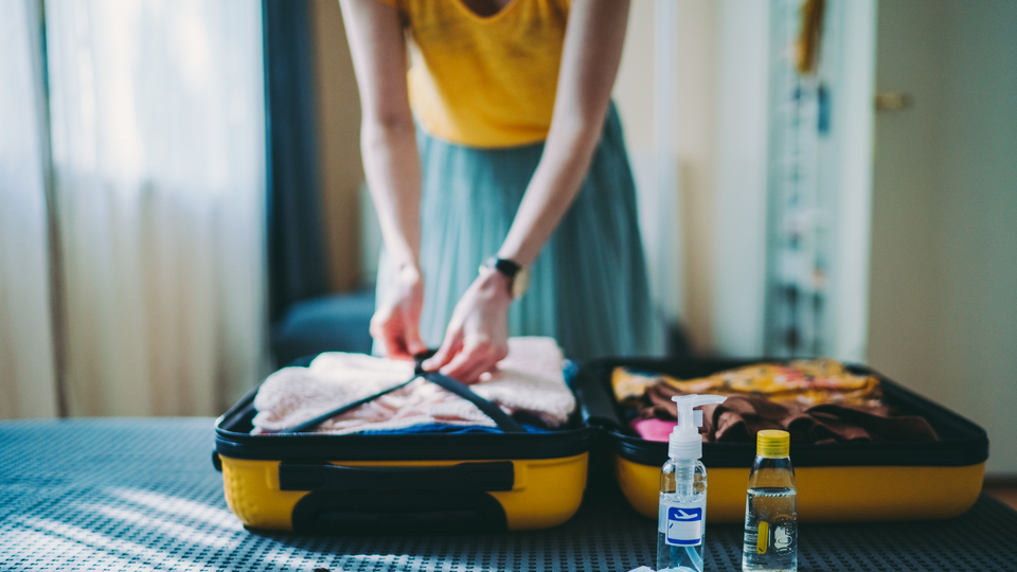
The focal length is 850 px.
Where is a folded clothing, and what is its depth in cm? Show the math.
Position in the image: (417, 397)
Opposite edges: (255, 400), (564, 385)
Apparent size = √((564 − 255)² + (400 − 385)²) = 309 px
Actual size ≈ 34.0 cm
Depth = focal length × actual size ÷ apparent size = 850 × 34.0 ÷ 309 = 93.5 cm
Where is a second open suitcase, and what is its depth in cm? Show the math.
Position in the image: (815, 464)
Opposite edges: (589, 423), (980, 480)
Apparent size = √((980 − 589)² + (480 − 423)²) = 395 px
Actual size ≈ 39.1 cm
Depth = focal length × actual size ÷ apparent size = 850 × 39.1 ÷ 395 = 84.1 cm
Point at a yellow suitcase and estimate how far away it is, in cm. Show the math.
Position in the image: (400, 478)
Opposite edges: (222, 475), (585, 481)
Apparent size = √((585 − 222)² + (481 − 475)²) = 363 px
Actual size ≈ 35.4 cm
Depth = focal length × actual size ÷ apparent size = 850 × 35.4 ÷ 363 = 82.9 cm
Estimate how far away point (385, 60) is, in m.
1.272
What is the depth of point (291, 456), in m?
0.829
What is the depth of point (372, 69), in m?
1.275
